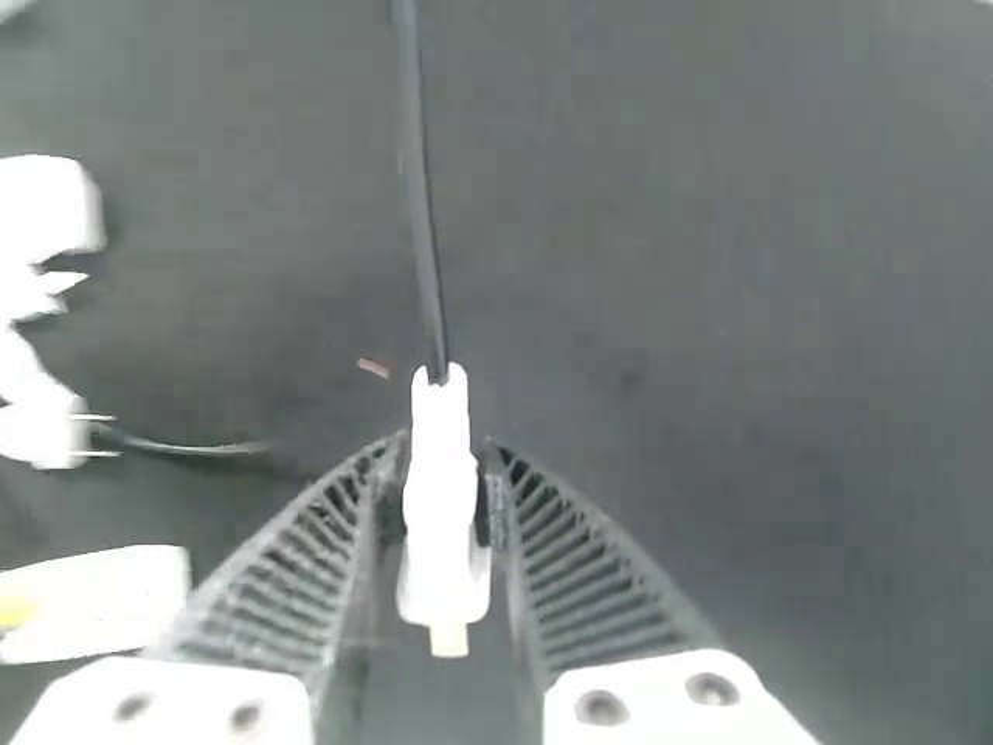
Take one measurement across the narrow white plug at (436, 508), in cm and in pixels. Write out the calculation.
Actual size: about 1.3 cm
Edge pixels: (403, 507), (478, 511)
Apparent size = sqrt((478 - 403)^2 + (511 - 507)^2) = 75 px
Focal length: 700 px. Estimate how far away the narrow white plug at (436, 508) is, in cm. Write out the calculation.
Distance = focal length * actual size / apparent size = 700 * 1.3 / 75 = 12.1 cm
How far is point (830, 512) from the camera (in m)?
0.26
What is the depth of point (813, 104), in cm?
31.3
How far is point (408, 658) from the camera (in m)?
0.23
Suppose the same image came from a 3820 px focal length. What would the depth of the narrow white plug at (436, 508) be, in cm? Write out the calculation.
Distance = focal length * actual size / apparent size = 3820 * 1.3 / 75 = 66.2 cm
